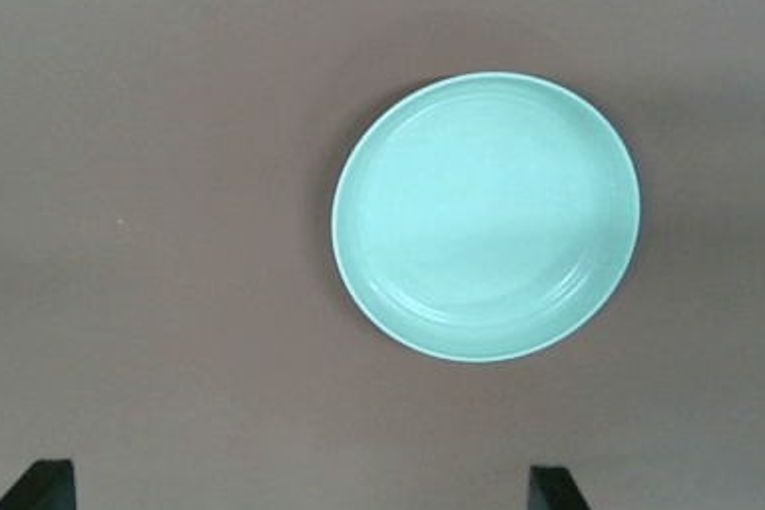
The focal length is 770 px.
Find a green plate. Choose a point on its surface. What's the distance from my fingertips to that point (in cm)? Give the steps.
Where the fingertips would meet: at (308, 483), depth ≈ 16.4 cm
Green plate: at (485, 208), depth ≈ 50.6 cm
Ahead = object depth - fingertip depth = 50.6 - 16.4 = 34.2 cm
Right of the fingertips ≈ 9.3 cm
Down from the fingertips ≈ -5.6 cm
Straight-line distance = sqrt(ahead^2 + right^2 + down^2) = sqrt(34.2^2 + 9.3^2 + (-5.6)^2) = 35.9 cm
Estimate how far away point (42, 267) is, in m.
0.522
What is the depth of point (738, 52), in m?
0.482
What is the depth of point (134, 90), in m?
0.485
